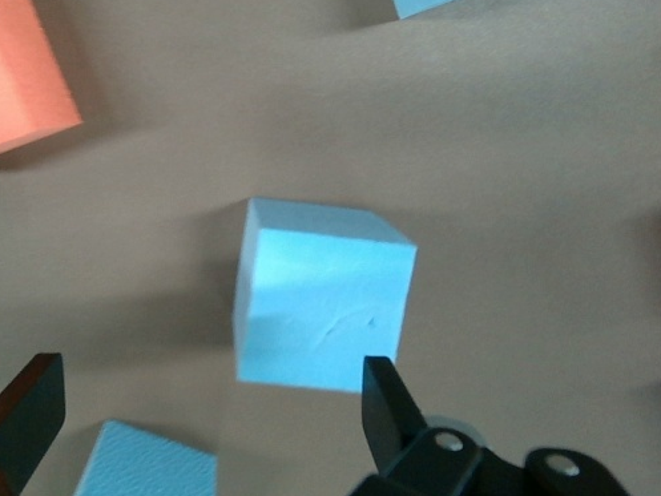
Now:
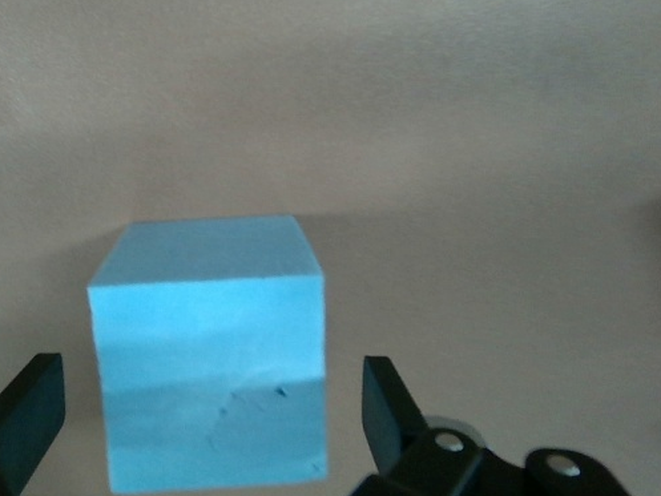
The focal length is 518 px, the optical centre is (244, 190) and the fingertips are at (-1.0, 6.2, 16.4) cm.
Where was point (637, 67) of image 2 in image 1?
[630, 116]
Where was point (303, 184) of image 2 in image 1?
[382, 186]
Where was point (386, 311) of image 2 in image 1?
[435, 288]
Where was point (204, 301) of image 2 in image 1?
[335, 251]
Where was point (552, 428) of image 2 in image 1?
[556, 388]
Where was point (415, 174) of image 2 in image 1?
[465, 185]
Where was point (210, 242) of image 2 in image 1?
[322, 218]
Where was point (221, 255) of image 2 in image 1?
[336, 227]
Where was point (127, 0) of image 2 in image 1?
[265, 43]
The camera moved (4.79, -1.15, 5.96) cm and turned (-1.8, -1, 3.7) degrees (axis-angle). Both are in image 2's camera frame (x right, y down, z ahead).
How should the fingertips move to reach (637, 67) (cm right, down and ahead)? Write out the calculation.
Same point in image 1: (630, 116)
Lens distortion: small
Corrected for the turn = (630, 116) rotated by (1.8, 1, -3.7) degrees = (640, 73)
Parallax in y = 73 − 67 = 6 px, too small to triangulate
Estimated depth ≈ 17.9 cm
Right of the camera ≈ 13.8 cm
Down from the camera ≈ -4.3 cm
Offset = (right, down, depth) − fingertips = (13.8, -4.3, 17.9) − (-1.0, 6.2, 16.4) = (14.8, -10.5, 1.5) cm
Between the fingers? no
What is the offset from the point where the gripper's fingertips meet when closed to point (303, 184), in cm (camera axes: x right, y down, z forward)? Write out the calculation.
Same point in image 1: (382, 186)
Lens distortion: small
Corrected for the turn = (382, 186) rotated by (1.8, 1, -3.7) degrees = (391, 160)
Parallax in x = 391 − 303 = 88 px
Pixels from centre = 391 − 244 = 147 px
Depth = (focal length × move right − pixels from centre × move ahead) / parallax = (518 × 4.79 − 147 × 5.96) / 88 = (2481.22 − 876.12) / 88 = 1605.1 / 88 = 18.2 cm
Right of the camera = (x − centre x) × depth / focal length = (303 − 244) × 18.2 / 518 = 2.1 cm
Down from the camera = (y − centre y) × depth / focal length = (184 − 190) × 18.2 / 518 = -0.2 cm
Offset = (right, down, depth) − fingertips = (2.1, -0.2, 18.2) − (-1.0, 6.2, 16.4) = (3.1, -6.4, 1.8) cm
Between the fingers? no
